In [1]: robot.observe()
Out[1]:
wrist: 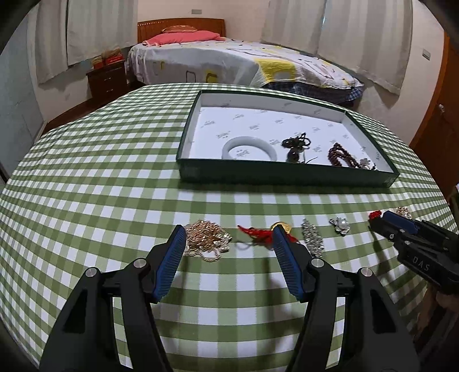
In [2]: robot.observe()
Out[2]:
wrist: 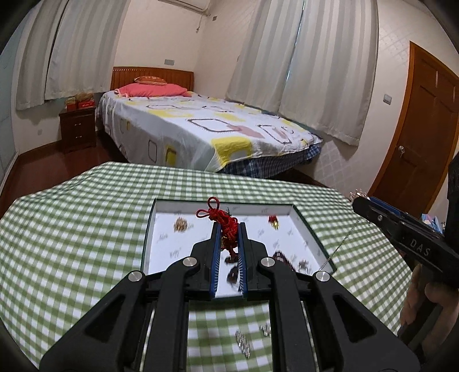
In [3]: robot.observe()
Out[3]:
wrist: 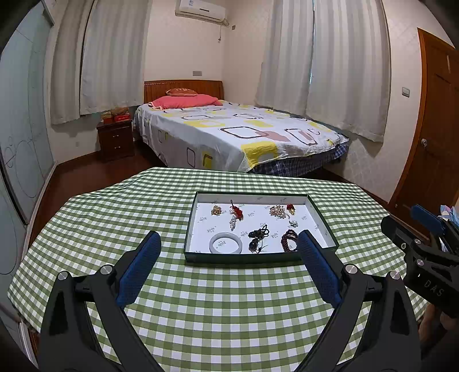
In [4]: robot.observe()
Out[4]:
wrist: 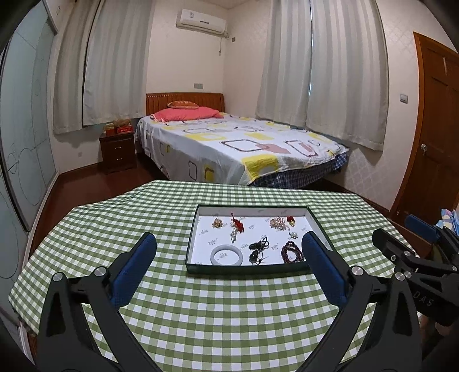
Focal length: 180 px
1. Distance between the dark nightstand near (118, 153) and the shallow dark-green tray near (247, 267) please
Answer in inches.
85.0
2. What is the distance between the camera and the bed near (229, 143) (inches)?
38.7
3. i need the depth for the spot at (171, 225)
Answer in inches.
17.8
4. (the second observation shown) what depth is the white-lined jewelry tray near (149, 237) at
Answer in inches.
10.9
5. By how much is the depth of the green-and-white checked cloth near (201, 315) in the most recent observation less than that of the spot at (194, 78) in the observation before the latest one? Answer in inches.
87.6
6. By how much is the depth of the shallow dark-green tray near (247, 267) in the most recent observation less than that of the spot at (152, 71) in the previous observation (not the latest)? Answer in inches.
66.2
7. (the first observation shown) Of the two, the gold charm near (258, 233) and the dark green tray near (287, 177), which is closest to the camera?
gold charm
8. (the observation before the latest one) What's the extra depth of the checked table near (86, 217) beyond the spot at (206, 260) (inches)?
2.3
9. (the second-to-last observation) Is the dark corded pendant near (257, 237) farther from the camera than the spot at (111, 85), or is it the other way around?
spot at (111, 85)
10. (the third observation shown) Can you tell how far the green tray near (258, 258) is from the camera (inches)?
12.4
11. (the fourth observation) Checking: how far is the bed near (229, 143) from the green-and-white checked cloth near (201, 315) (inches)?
34.4
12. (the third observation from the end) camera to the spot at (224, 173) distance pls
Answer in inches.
24.5
